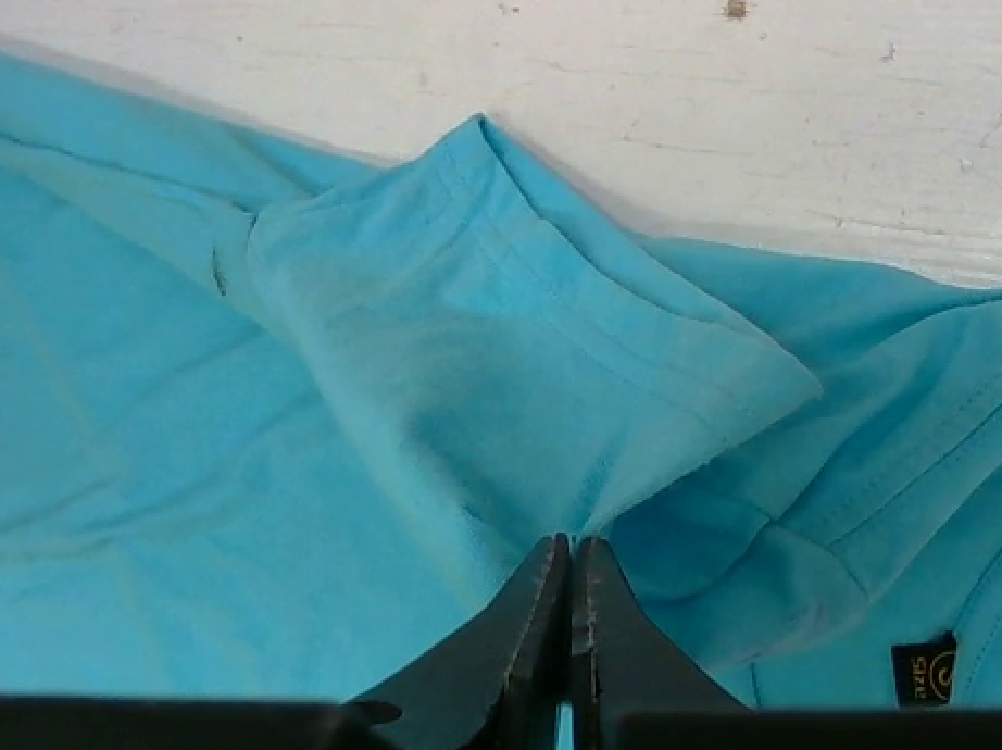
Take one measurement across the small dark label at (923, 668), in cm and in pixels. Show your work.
Physical span ≈ 1.4 cm
Opposite edges: (894, 668), (953, 668)
Span in the image = 953 − 894 = 59 px
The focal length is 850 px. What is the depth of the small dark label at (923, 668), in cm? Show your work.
Depth = focal length × physical span / span in the image = 850 × 1.4 / 59 = 20.2 cm
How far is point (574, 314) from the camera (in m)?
0.230
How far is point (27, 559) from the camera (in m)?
0.368
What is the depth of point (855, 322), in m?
0.217
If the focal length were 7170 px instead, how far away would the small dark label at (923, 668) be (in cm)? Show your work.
Depth = focal length × physical span / span in the image = 7170 × 1.4 / 59 = 170.1 cm
